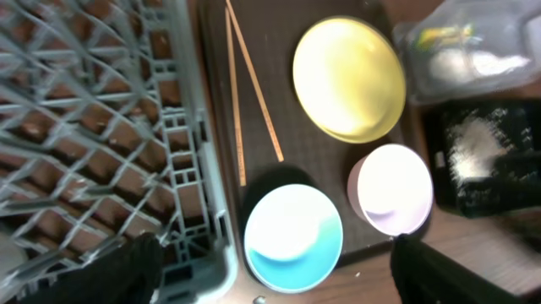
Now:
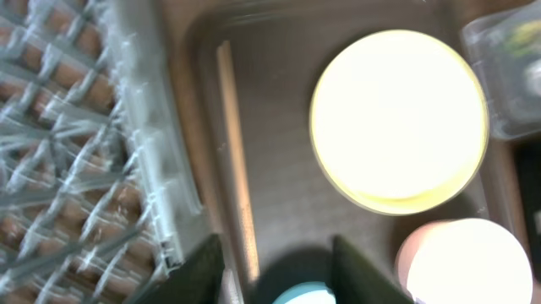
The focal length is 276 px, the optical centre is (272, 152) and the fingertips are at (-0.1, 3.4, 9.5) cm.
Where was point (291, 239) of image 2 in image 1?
[272, 160]
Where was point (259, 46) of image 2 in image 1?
[254, 14]
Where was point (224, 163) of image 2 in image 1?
[224, 95]
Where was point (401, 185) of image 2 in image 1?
[350, 125]
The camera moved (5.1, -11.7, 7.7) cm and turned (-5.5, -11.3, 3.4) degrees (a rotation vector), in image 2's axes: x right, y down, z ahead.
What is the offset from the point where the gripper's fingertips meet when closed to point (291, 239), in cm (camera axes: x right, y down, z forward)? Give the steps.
In image 1: (272, 160)
Lens distortion: small
Without the rotation = (272, 160) rotated by (5.5, 11.3, -3.4) degrees = (327, 132)
Parallax in y = 132 − 239 = -107 px
Pixels from centre = 132 − 152 = -20 px
Depth = (focal length × move down − pixels from centre × move ahead) / parallax = (276 × (-11.7) − (-20) × 7.7) / (-107) = (-3229.2 − (-154)) / (-107) = -3075.2 / (-107) = 28.7 cm
Right of the camera = (x − centre x) × depth / focal length = (291 − 272) × 28.7 / 276 = 2.0 cm
Down from the camera = (y − centre y) × depth / focal length = (239 − 152) × 28.7 / 276 = 9.0 cm
From the fingertips = (right, down, depth) − fingertips = (2.0, 9.0, 28.7) − (-0.1, 3.4, 9.5) = (2.1, 5.6, 19.2) cm
Between the fingers? no
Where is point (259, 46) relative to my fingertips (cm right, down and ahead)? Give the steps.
In image 1: (254, 14)
Lens distortion: small
Without the rotation = (254, 14) rotated by (5.5, 11.3, -3.4) degrees = (300, -22)
Parallax in y = -22 − 46 = -68 px
Pixels from centre = -22 − 152 = -174 px
Depth = (focal length × move down − pixels from centre × move ahead) / parallax = (276 × (-11.7) − (-174) × 7.7) / (-68) = (-3229.2 − (-1339.8)) / (-68) = -1889.4 / (-68) = 27.8 cm
Right of the camera ≈ -1.4 cm
Down from the camera ≈ -10.8 cm
From the fingertips = (right, down, depth) − fingertips = (-1.4, -10.8, 27.8) − (-0.1, 3.4, 9.5) = (-1.3, -14.2, 18.3) cm
Between the fingers? no
